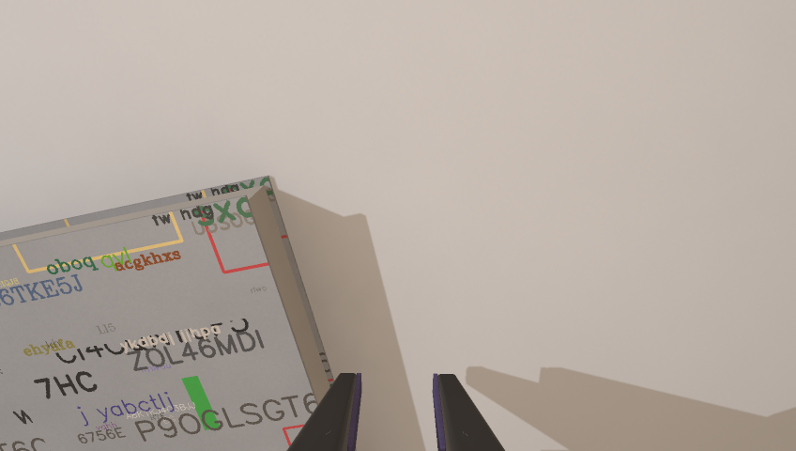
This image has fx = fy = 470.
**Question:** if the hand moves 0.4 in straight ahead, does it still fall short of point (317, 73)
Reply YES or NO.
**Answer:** YES

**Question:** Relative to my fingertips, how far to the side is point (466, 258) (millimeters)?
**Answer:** right: 18 mm

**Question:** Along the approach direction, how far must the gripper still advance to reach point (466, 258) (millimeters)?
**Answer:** approximately 23 mm

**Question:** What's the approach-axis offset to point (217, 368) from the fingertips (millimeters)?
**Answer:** approximately 6 mm

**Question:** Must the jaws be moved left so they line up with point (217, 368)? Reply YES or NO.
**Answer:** YES

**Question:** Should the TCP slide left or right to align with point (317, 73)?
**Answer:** left

